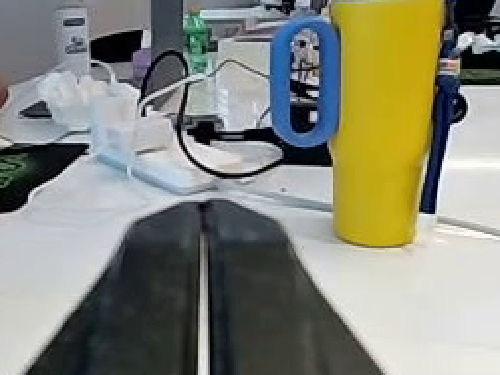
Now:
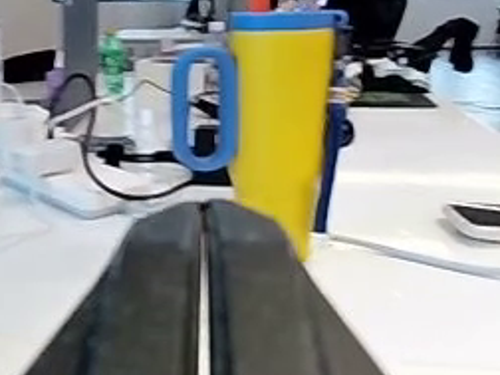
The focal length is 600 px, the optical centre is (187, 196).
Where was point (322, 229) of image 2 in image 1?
[430, 210]
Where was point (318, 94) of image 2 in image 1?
[428, 65]
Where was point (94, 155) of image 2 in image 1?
[186, 133]
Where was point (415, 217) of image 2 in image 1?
out of view
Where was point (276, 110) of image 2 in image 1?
[388, 84]
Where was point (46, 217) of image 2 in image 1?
[143, 192]
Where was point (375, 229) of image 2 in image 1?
[486, 211]
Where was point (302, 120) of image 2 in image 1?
[409, 94]
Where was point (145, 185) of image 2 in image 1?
[237, 163]
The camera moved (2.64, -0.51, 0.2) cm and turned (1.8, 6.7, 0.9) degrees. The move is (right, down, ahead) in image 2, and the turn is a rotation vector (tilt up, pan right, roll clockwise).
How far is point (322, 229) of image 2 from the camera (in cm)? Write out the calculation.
Match in image 1: (430, 210)
Lens distortion: small
Without the rotation = (430, 210) rotated by (-1.8, -6.7, -0.9) degrees = (352, 225)
Parallax in x = 352 - 322 = 30 px
Pixels from centre = 352 - 187 = 165 px
Depth = (focal length * move right - pixels from centre * move ahead) / parallax = (600 * 2.64 - 165 * 0.2) / 30 = (1584 - 33) / 30 = 1551 / 30 = 51.7 cm
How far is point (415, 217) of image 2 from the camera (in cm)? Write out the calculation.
Match in image 1: out of view, so can't triangulate
Depth ≈ 61.2 cm
